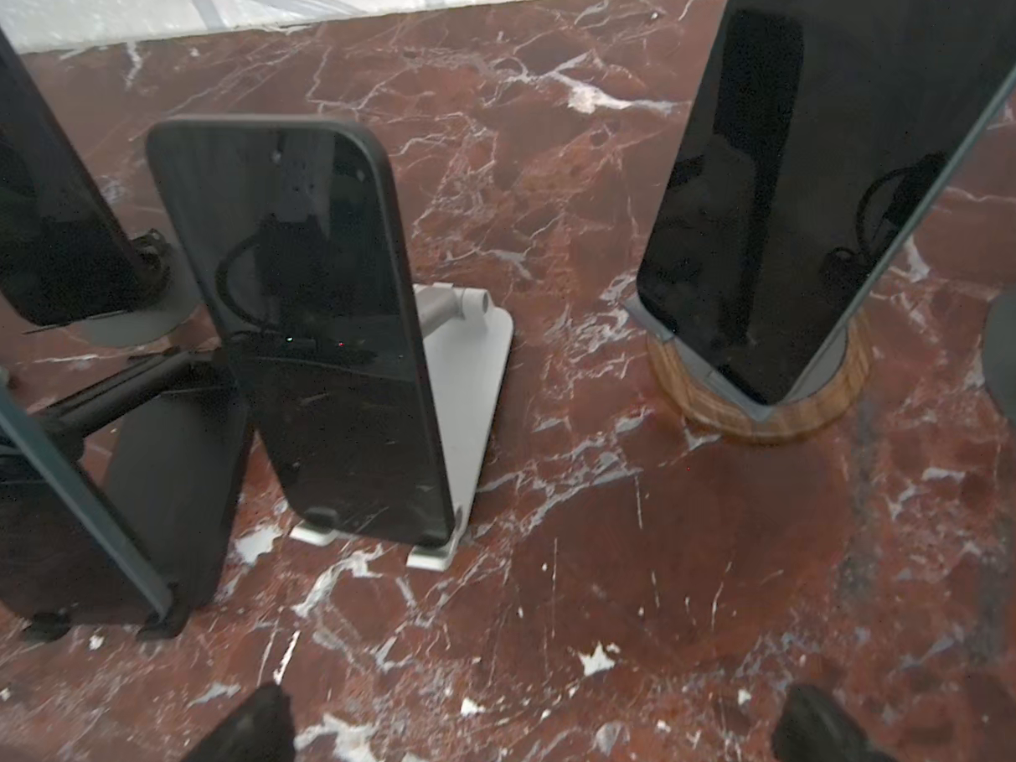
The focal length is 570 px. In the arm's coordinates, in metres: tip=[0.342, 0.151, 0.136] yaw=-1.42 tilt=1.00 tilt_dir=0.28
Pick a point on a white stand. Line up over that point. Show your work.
White stand: pixel (468, 329)
Spot straight below the gripper: (593, 724)
Error right in the image ≈ -0.048 m
Error up in the image ≈ 0.153 m
Image right, in the arm's axes = (cos(yaw), sin(yaw)) = (cos(-1.42), sin(-1.42)) = (0.150, -0.989)
Image up, in the arm's axes = (-sin(yaw), cos(yaw)) = (0.989, 0.150)
Move = error right × image right + error up × image up = -0.048 × (0.150, -0.989) + 0.153 × (0.989, 0.150) = (0.144, 0.070) m
New position = tip + move = (0.342, 0.151) + (0.144, 0.070) = (0.486, 0.221) m
Distance to move = √(0.144² + 0.070²) = 0.160 m
Already lined up (within 0.02 m)? 0.160 ≥ 0.02, so no
